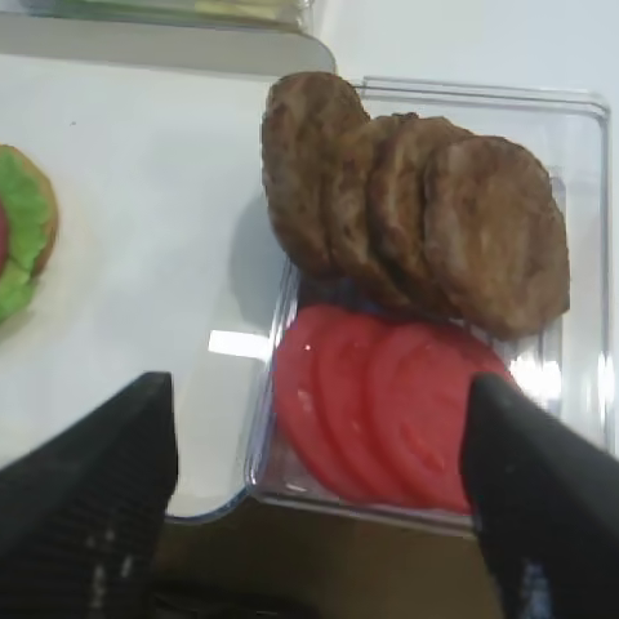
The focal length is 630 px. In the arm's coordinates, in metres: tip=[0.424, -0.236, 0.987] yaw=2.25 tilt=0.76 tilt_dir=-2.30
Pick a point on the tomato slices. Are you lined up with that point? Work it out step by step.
Tomato slices: at (390, 405)
Where the gripper would land if it went straight down: (366, 474)
Error right in the image ≈ 0.009 m
Error up in the image ≈ 0.026 m
Image right, in the arm's axes = (cos(yaw), sin(yaw)) = (cos(2.25), sin(2.25)) = (-0.628, 0.778)
Image up, in the arm's axes = (-sin(yaw), cos(yaw)) = (-0.778, -0.628)
Move = error right × image right + error up × image up = 0.009 × (-0.628, 0.778) + 0.026 × (-0.778, -0.628) = (-0.026, -0.009) m
Target = tip + move = (0.424, -0.236) + (-0.026, -0.009) = (0.398, -0.245) m
Length of the move = √((-0.026)² + (-0.009)²) = 0.028 m
Lined up (within 0.02 m)? 0.028 ≥ 0.02, so no
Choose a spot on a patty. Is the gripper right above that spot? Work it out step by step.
Patty: at (497, 234)
Where the gripper would land if it went straight down: (366, 474)
Error right in the image ≈ 0.058 m
Error up in the image ≈ 0.099 m
Image right, in the arm's axes = (cos(yaw), sin(yaw)) = (cos(2.25), sin(2.25)) = (-0.628, 0.778)
Image up, in the arm's axes = (-sin(yaw), cos(yaw)) = (-0.778, -0.628)
Move = error right × image right + error up × image up = 0.058 × (-0.628, 0.778) + 0.099 × (-0.778, -0.628) = (-0.113, -0.017) m
Target = tip + move = (0.424, -0.236) + (-0.113, -0.017) = (0.311, -0.253) m
Length of the move = √((-0.113)² + (-0.017)²) = 0.114 m
Lined up (within 0.02 m)? 0.114 ≥ 0.02, so no
